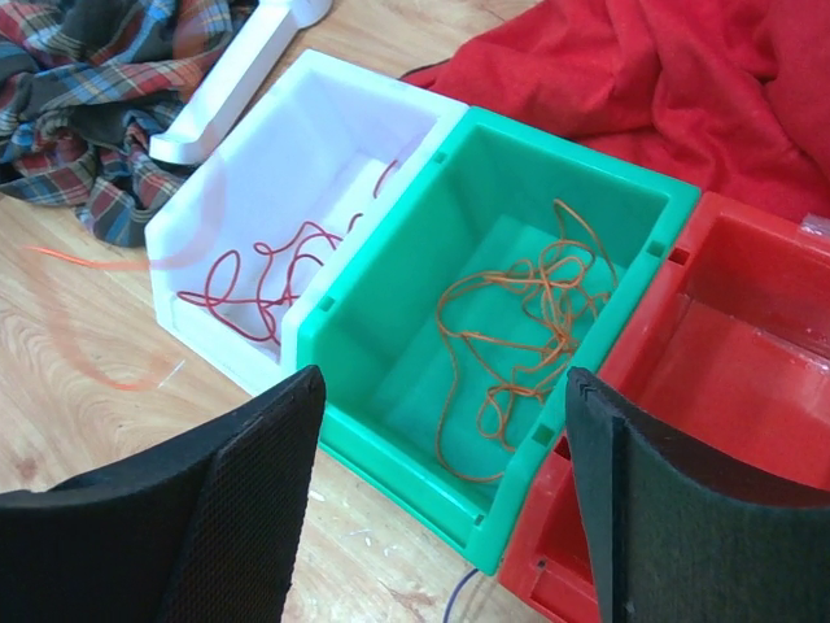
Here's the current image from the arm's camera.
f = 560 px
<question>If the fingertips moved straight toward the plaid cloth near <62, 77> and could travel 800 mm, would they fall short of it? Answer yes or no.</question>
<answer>No.</answer>
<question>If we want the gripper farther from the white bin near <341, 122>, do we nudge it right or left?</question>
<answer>right</answer>
